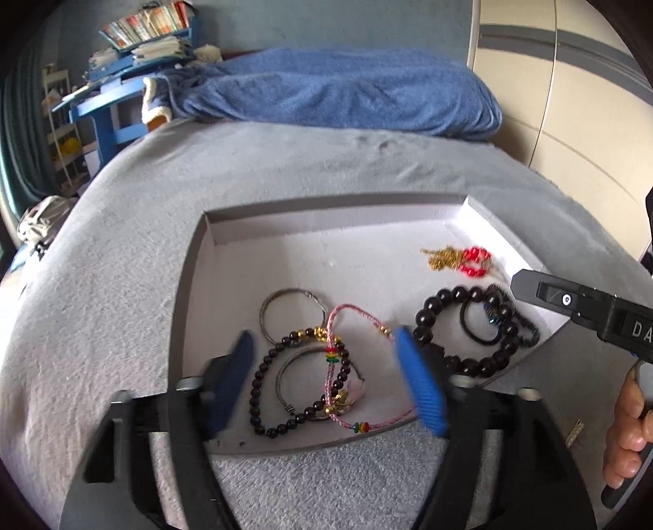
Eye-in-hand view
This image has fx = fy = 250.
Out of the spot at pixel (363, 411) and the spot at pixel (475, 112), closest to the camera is the spot at pixel (363, 411).
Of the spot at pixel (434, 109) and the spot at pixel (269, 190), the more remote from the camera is the spot at pixel (434, 109).
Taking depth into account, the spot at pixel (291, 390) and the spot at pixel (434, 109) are 0.95 m apart.
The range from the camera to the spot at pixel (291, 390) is 0.13 m.
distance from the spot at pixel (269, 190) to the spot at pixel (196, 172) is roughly 0.16 m
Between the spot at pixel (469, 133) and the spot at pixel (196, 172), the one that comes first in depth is the spot at pixel (196, 172).
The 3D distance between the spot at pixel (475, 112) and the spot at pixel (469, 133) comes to 0.09 m.
